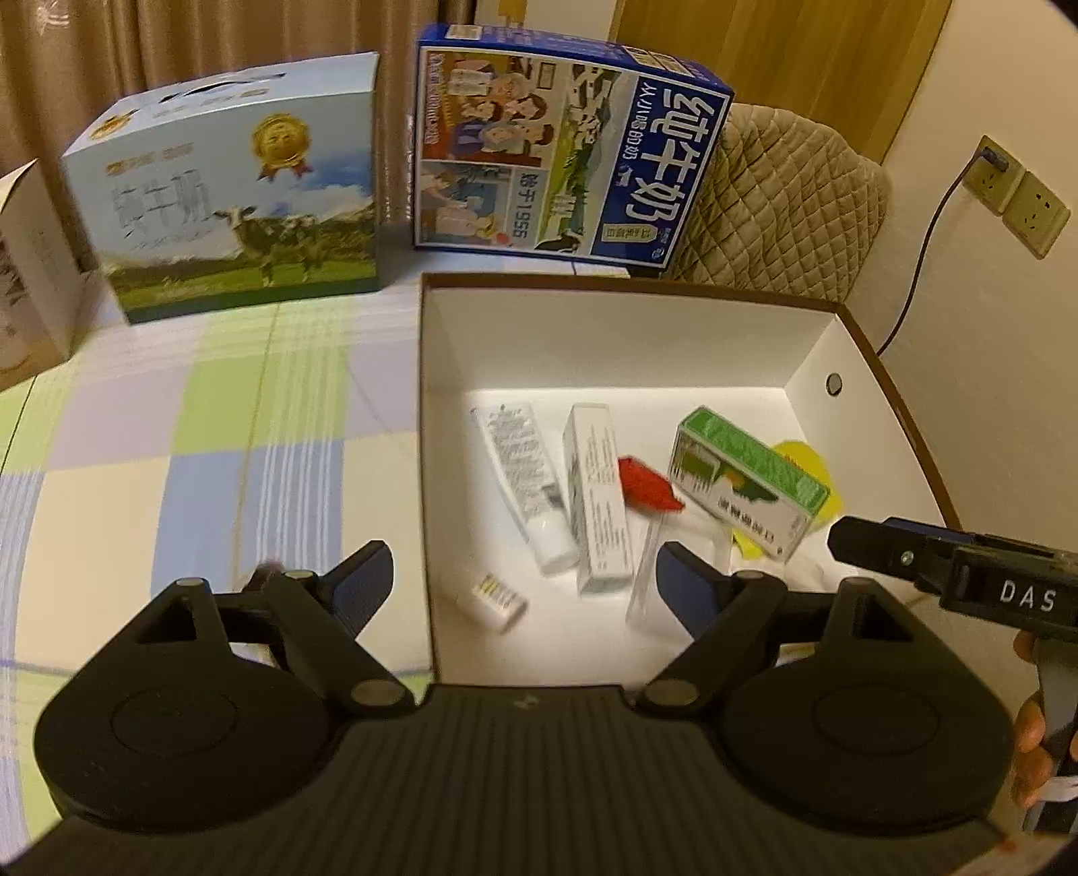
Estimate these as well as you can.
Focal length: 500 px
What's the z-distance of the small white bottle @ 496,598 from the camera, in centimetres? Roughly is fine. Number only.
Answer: 29
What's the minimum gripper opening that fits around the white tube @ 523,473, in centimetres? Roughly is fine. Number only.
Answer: 4
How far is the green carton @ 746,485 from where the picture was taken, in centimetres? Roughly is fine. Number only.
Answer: 31
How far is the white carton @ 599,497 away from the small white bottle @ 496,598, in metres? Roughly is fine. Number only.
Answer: 0.09
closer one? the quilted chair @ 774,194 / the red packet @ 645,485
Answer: red packet
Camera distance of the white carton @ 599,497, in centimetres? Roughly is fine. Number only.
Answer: 31
